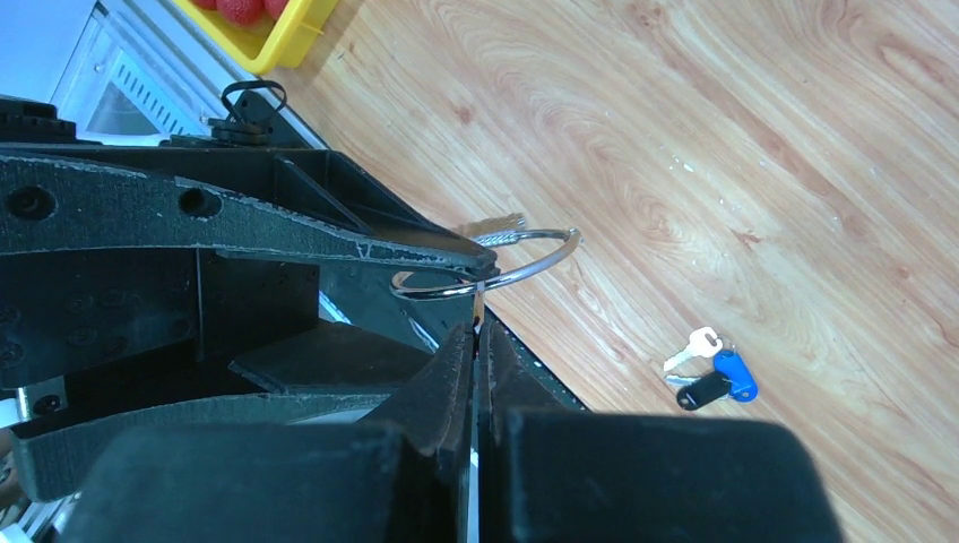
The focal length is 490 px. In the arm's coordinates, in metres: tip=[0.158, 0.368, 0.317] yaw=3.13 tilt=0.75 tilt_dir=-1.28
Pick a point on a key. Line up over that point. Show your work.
Key: at (703, 345)
Spot straight below the gripper: (564, 234)
Offset right in the image ≈ 0.122 m
Offset up in the image ≈ -0.094 m
Image right, in the arm's axes = (cos(yaw), sin(yaw)) = (cos(3.13), sin(3.13)) = (-1.000, 0.012)
Image up, in the arm's axes = (-sin(yaw), cos(yaw)) = (-0.012, -1.000)
Move = offset right × image right + offset up × image up = 0.122 × (-1.000, 0.012) + (-0.094) × (-0.012, -1.000) = (-0.121, 0.095) m
Target = tip + move = (0.158, 0.368) + (-0.121, 0.095) = (0.037, 0.463) m
Length of the move = √((-0.121)² + 0.095²) = 0.154 m
Lined up already (within 0.02 m)? 0.154 ≥ 0.02, so no
